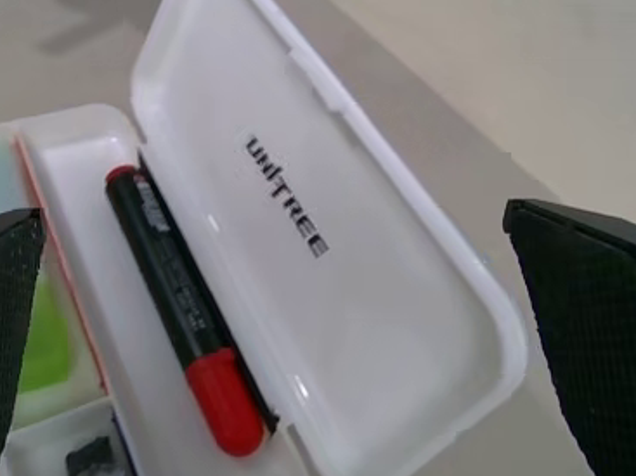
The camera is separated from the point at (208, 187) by 24.2 cm.
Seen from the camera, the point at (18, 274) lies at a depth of 8.8 cm.
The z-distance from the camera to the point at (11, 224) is 8.6 cm.
